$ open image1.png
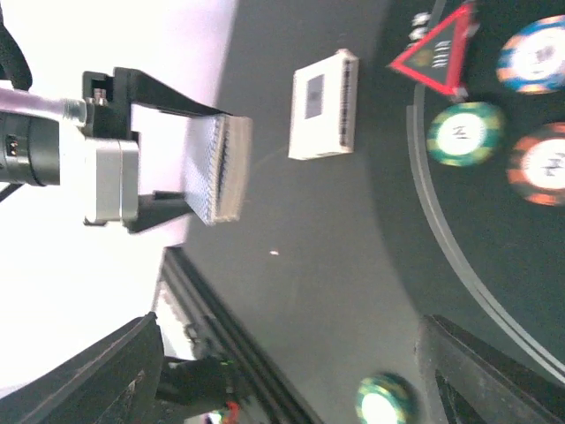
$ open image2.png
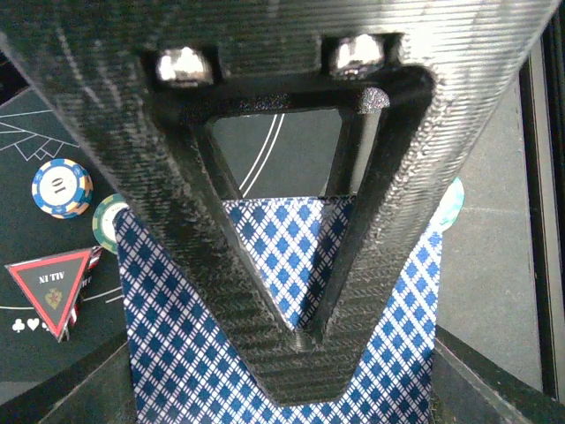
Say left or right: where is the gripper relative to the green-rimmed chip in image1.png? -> left
